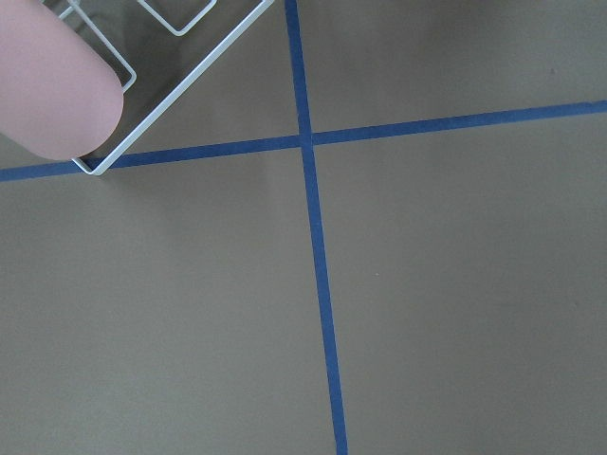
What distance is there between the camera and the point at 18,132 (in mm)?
254

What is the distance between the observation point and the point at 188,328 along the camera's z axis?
1.187 feet

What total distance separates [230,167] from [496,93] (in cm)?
22.4

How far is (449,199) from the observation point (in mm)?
361

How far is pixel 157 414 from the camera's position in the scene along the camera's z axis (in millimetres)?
364

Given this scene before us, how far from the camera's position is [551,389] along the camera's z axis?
369 millimetres

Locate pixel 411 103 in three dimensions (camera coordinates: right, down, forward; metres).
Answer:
(0.087, -0.102, 0.357)

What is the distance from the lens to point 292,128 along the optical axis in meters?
0.357

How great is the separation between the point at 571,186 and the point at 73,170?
406mm

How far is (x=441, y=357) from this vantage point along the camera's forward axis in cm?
36.6

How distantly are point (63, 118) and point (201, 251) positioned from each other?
143 mm

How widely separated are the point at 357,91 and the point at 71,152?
0.704ft

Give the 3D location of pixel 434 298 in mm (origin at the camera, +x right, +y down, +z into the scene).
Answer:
(108, 56, 364)

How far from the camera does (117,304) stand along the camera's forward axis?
360 millimetres

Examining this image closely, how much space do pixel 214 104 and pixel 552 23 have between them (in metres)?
0.281

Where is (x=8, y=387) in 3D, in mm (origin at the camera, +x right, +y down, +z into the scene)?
(-244, 130, 362)

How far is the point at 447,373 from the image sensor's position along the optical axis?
1.204ft

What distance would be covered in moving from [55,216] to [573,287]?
429 millimetres
